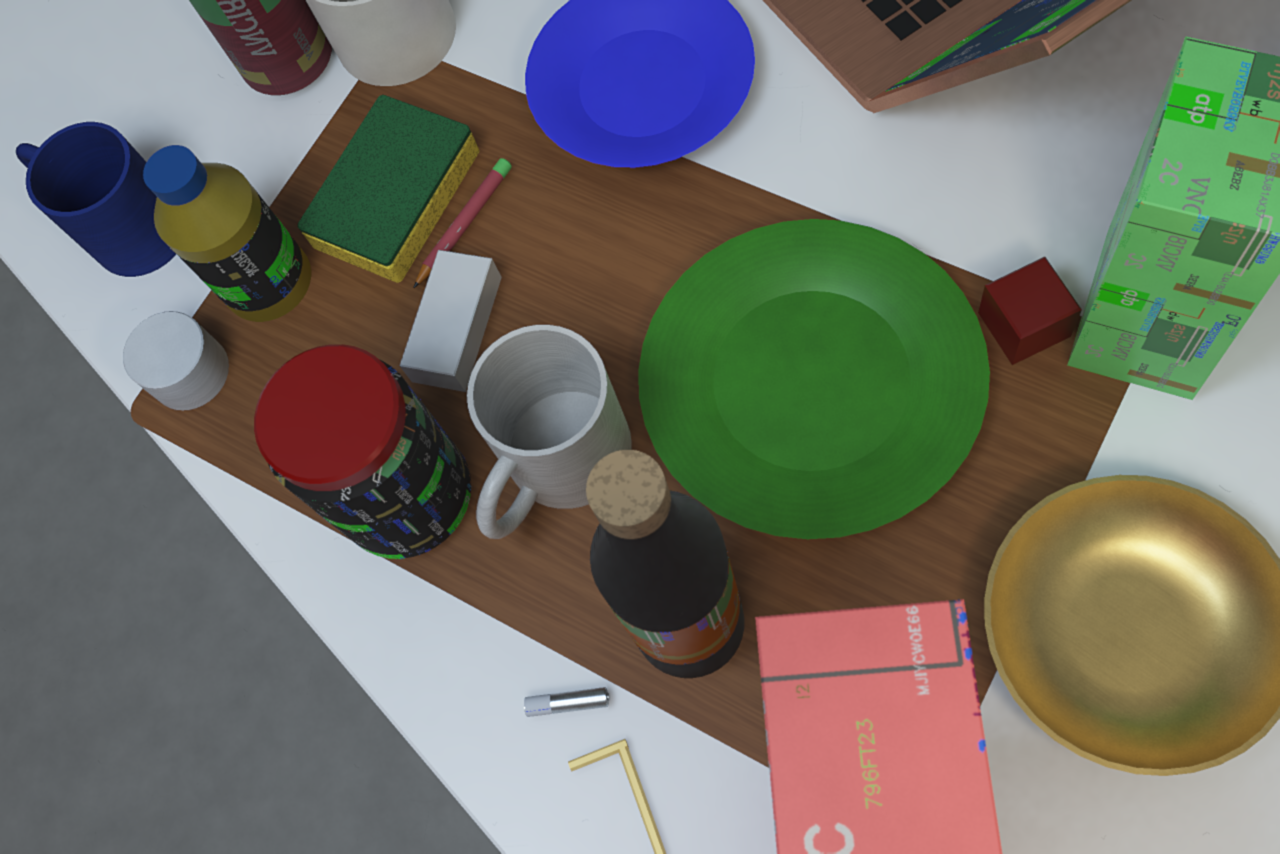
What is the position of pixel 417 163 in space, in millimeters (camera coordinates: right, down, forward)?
(-137, -162, 789)

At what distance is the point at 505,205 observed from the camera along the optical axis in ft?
2.633

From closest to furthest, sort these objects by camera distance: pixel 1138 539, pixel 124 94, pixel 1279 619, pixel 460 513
pixel 1279 619
pixel 1138 539
pixel 460 513
pixel 124 94

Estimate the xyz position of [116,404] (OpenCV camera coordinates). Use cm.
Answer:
(-74.4, -3.2, 182.1)

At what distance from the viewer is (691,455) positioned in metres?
0.712

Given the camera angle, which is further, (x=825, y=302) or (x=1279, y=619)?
(x=825, y=302)

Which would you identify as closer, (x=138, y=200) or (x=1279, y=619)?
(x=1279, y=619)

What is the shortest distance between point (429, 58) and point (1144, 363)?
0.483 m

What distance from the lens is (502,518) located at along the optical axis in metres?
0.693

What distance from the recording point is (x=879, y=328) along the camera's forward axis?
2.405ft

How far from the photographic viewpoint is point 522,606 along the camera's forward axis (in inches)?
27.84

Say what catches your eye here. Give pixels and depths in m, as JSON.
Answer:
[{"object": "box", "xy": [1190, 226], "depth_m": 0.554}, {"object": "jar", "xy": [362, 451], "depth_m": 0.609}]

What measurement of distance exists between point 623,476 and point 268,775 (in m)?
1.278

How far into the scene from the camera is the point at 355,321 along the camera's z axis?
0.787 metres

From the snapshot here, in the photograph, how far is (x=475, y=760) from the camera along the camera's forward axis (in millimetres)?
681

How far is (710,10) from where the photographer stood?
815 mm

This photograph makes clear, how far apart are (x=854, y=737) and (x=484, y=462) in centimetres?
41.4

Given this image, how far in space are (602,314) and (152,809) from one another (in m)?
1.159
